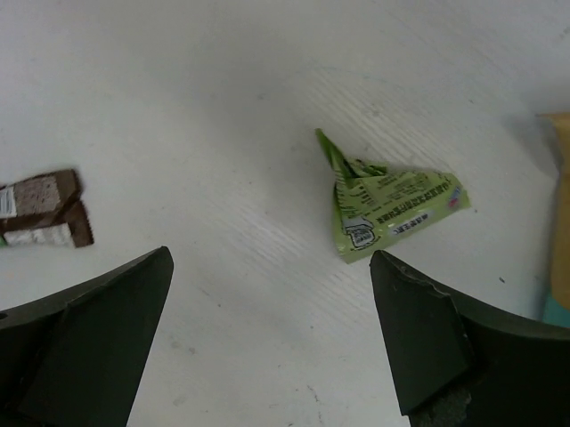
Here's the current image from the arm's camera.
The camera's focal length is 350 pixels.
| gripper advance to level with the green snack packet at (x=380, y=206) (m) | 0.057 |
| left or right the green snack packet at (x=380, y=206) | right |
